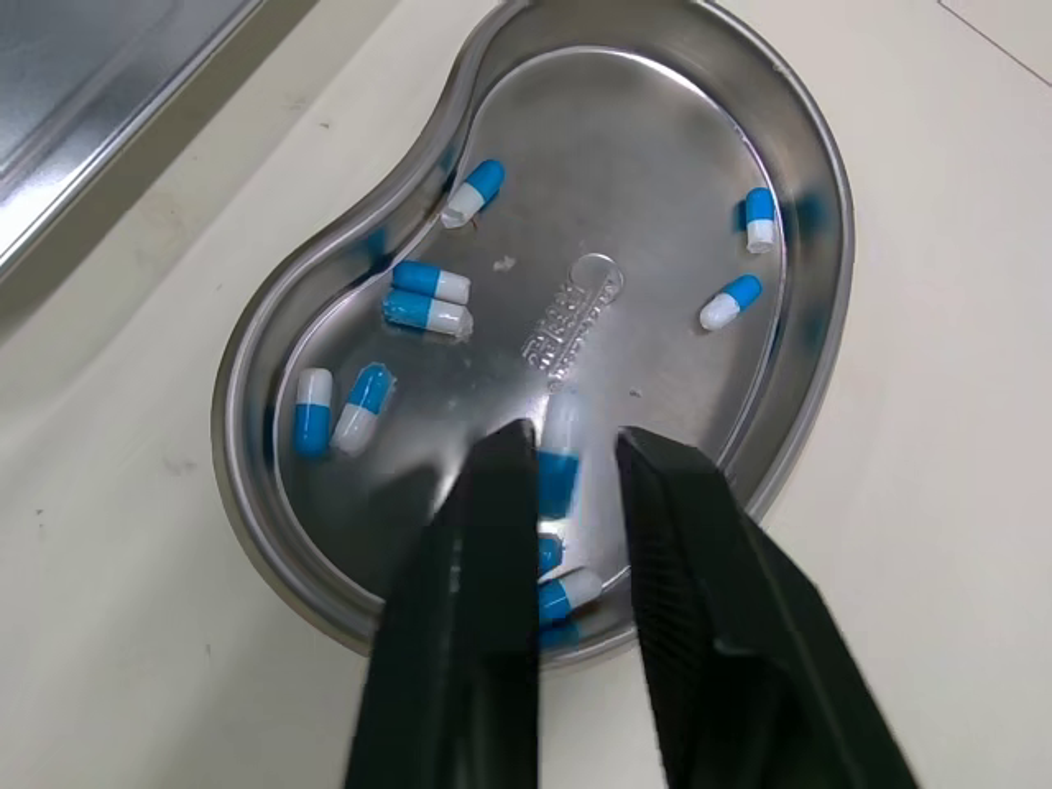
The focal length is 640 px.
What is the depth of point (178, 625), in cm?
13.6
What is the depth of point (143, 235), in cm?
14.7
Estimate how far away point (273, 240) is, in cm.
15.4
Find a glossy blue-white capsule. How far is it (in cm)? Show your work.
Position in the image: (316, 382)
Opposite edges: (310, 455), (316, 369)
Apparent size = sqrt((316 - 310)^2 + (455 - 369)^2) = 86 px
True size ≈ 1.9 cm
Depth = focal length * true size / apparent size = 640 * 1.9 / 86 = 14.1 cm
